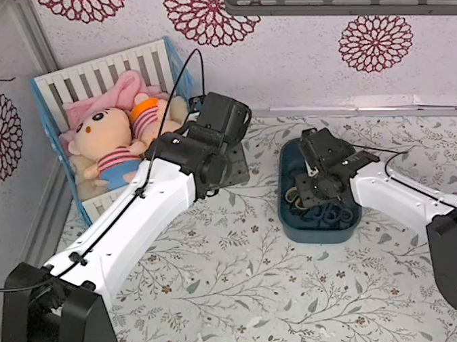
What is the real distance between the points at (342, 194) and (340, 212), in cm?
23.2
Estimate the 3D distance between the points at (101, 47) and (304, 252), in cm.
64.0
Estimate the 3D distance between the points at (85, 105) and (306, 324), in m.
0.648
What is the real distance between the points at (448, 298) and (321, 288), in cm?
33.8
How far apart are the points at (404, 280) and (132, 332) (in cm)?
50.9
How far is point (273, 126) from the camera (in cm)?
122.5
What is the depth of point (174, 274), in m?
0.968
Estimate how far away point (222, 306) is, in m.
0.930
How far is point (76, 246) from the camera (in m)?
0.491
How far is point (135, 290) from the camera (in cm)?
95.0
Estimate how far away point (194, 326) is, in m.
0.908
